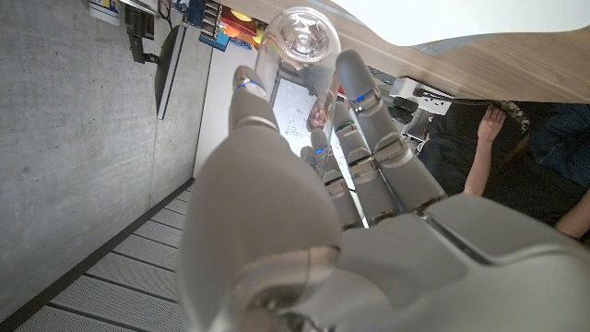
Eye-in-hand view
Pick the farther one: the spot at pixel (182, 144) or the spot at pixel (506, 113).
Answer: The spot at pixel (182, 144).
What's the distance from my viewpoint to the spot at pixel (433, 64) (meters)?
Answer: 0.376 m.
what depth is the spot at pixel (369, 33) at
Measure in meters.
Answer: 0.357 m.
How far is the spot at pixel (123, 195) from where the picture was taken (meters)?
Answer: 1.541 m.
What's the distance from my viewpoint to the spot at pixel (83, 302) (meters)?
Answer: 1.169 m.
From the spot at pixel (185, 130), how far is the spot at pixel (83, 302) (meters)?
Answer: 1.473 m.
